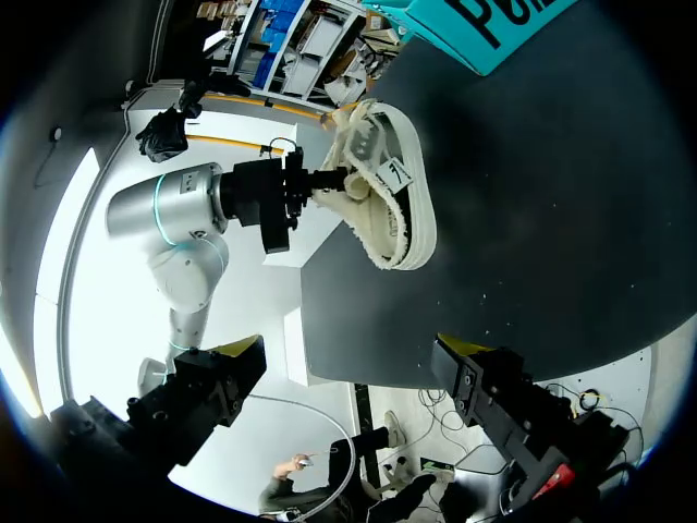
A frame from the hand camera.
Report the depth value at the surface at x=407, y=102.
36.3 centimeters
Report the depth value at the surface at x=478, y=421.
5.1 centimeters
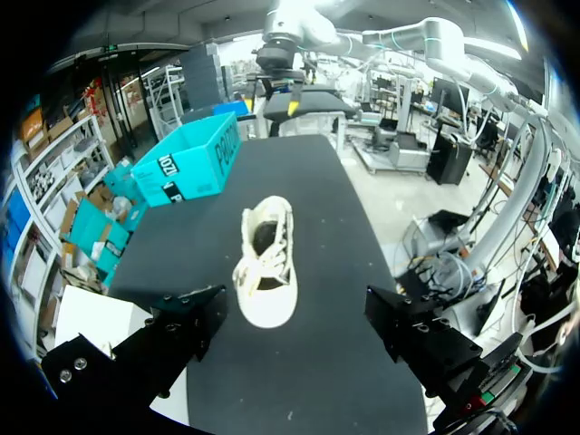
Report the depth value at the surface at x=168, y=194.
48.9 centimeters
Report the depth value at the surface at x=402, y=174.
190.0 centimeters
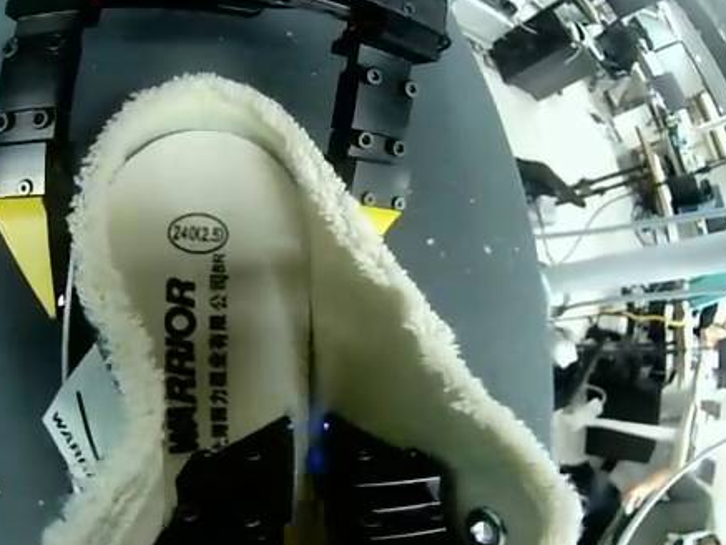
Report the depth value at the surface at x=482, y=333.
18.6 centimeters
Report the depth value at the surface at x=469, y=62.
24.4 centimeters
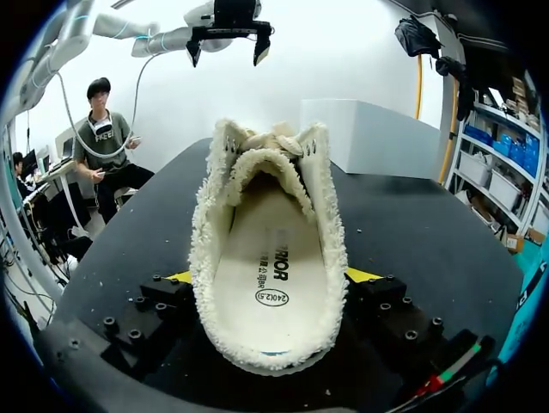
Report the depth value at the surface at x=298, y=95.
123.1 centimeters
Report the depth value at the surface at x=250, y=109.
129.1 centimeters
